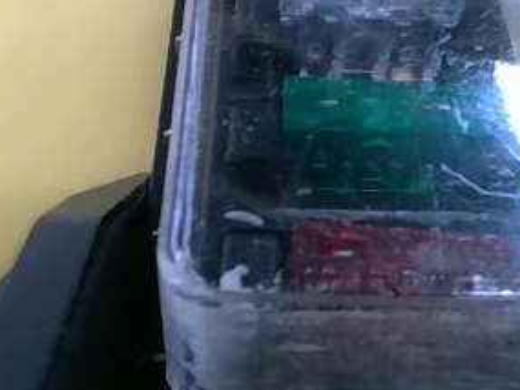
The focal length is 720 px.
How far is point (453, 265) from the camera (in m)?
0.062
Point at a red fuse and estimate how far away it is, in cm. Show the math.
Position in the image: (338, 257)
Edge pixels: (289, 256), (513, 263)
Size in the image = sqrt((513 - 289)^2 + (263 - 256)^2) = 224 px
Real size: about 1.9 cm
Distance from the camera = focal length * real size / size in the image = 720 * 1.9 / 224 = 6.1 cm
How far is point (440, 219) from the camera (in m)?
0.065
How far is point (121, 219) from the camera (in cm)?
7.5
